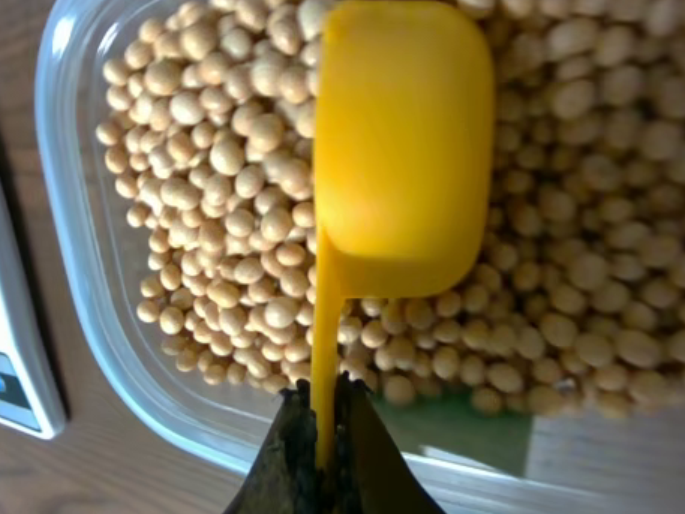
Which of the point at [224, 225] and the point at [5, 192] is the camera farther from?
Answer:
point at [5, 192]
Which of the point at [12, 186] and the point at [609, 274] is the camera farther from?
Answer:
point at [12, 186]
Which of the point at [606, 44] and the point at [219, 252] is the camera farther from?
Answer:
point at [219, 252]
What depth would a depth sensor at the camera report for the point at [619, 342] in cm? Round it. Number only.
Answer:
9
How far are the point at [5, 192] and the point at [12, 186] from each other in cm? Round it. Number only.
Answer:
1
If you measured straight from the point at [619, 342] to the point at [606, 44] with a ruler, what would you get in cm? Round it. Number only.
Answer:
5
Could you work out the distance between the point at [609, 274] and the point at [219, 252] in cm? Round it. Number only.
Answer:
9
